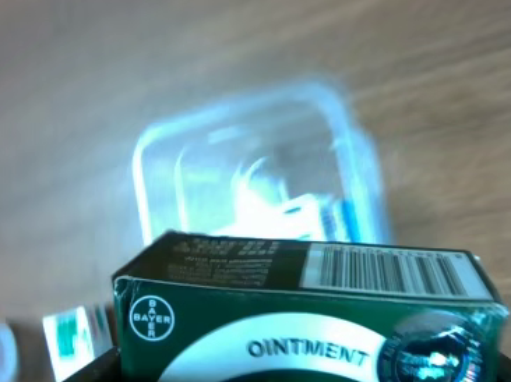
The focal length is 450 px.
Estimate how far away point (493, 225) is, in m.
0.289
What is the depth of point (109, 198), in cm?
39.8
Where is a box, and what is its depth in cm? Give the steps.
Pixel: (313, 343)
Endpoints: (119, 338), (498, 344)
Size in pixels = sqrt((498 - 119)**2 + (344 - 338)**2) = 379 px
Real size ~ 6.2 cm
Depth = focal length * real size / size in pixels = 450 * 6.2 / 379 = 7.4 cm
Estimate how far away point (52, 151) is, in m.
0.423
